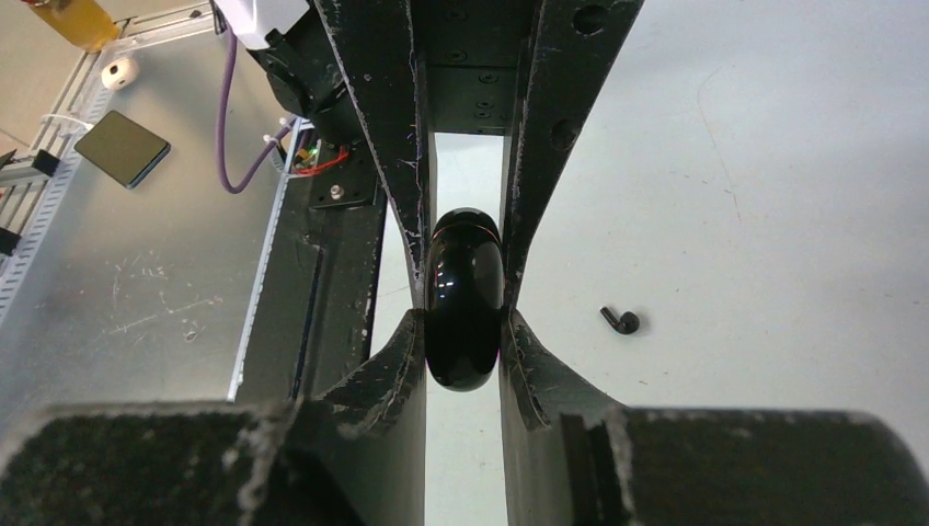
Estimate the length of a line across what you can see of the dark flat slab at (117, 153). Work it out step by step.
Physical size ≈ 7.7 cm
Edges: (104, 172), (139, 125)
Apparent size = √((139 - 104)² + (172 - 125)²) = 59 px
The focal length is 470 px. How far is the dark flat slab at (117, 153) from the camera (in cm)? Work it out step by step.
Depth = focal length × physical size / apparent size = 470 × 7.7 / 59 = 61.3 cm
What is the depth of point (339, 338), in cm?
41.6
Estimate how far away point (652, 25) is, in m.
0.484
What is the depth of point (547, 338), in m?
0.372
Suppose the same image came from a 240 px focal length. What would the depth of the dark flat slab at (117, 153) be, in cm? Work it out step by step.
Depth = focal length × physical size / apparent size = 240 × 7.7 / 59 = 31.3 cm
